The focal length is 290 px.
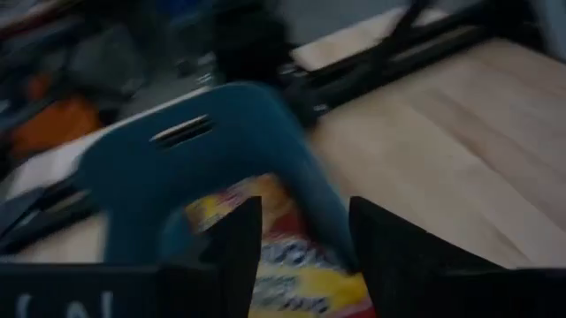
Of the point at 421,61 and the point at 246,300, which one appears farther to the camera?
the point at 421,61

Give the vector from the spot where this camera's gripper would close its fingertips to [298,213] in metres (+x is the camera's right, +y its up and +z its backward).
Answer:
(0.000, -0.020, -0.110)

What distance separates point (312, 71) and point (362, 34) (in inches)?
5.45

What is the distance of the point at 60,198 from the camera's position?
0.343m

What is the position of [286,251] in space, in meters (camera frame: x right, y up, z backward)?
(0.001, -0.056, -0.180)

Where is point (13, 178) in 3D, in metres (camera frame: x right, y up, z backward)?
(-0.372, -0.023, -0.388)

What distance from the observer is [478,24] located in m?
0.406

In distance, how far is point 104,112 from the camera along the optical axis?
1.777m

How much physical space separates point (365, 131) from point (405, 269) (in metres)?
0.280

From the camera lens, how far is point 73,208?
32.5 cm

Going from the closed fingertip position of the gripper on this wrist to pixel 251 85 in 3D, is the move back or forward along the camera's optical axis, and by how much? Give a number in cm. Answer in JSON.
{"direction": "forward", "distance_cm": 11.4}

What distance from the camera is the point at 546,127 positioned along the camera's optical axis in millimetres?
287

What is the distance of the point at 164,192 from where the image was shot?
10.67 inches

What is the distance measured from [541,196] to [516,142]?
0.064 meters

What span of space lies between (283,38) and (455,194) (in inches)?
8.83

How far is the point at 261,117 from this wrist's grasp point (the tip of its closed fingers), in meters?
0.145

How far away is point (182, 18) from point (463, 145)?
76.08 inches

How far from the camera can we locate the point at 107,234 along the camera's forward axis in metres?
0.234

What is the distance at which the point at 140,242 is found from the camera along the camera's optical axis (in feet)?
0.838

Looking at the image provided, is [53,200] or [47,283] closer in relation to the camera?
[47,283]

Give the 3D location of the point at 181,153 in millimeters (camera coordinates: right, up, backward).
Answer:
(-94, 8, -260)

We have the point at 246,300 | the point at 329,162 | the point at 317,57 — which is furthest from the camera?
the point at 317,57

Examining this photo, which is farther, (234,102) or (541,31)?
(541,31)

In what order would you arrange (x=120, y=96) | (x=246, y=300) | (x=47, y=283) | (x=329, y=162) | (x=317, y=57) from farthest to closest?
1. (x=120, y=96)
2. (x=317, y=57)
3. (x=329, y=162)
4. (x=246, y=300)
5. (x=47, y=283)

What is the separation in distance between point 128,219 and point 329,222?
7.31 inches

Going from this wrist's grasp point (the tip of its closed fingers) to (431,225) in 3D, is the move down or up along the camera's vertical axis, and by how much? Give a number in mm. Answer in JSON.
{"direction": "down", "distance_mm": 36}

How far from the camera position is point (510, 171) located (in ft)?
0.864
